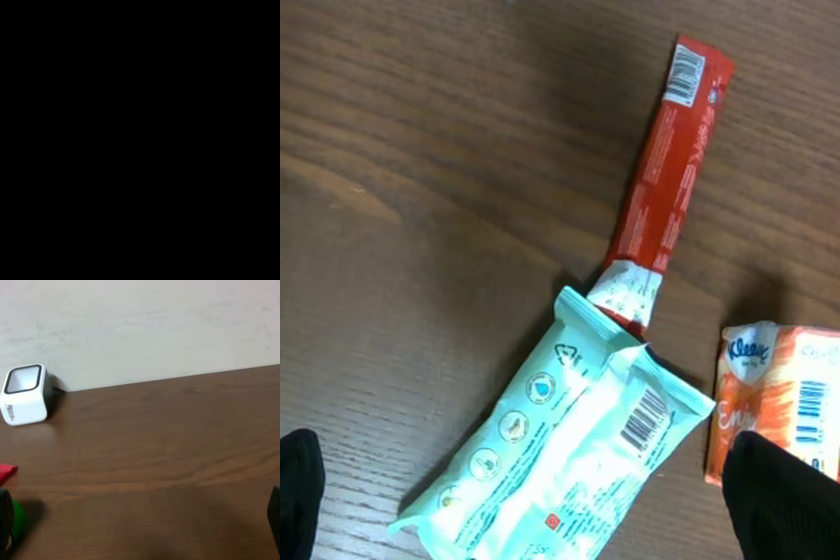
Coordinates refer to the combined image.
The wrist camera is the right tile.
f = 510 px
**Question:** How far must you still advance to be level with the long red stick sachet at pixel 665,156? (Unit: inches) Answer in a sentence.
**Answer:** Looking down the gripper's axis, the fingertips are behind the long red stick sachet at pixel 665,156 by 6.7 in.

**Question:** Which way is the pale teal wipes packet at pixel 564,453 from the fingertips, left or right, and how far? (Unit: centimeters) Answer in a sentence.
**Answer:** The left/right gap between the gripper fingers and the pale teal wipes packet at pixel 564,453 measures 1.9 cm right.

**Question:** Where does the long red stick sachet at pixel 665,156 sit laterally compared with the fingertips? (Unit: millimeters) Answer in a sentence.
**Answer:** Relative to the jaws, the side-to-side position of the long red stick sachet at pixel 665,156 is 69 mm right.

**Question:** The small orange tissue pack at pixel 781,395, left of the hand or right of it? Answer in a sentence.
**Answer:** To reach the small orange tissue pack at pixel 781,395, the hand has to go right.

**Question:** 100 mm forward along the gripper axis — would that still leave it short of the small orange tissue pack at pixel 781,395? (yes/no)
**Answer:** No.

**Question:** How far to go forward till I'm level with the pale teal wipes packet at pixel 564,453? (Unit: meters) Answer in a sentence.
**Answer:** Measured along the approach axis, the fingertips are short of the pale teal wipes packet at pixel 564,453 by 0.086 m.

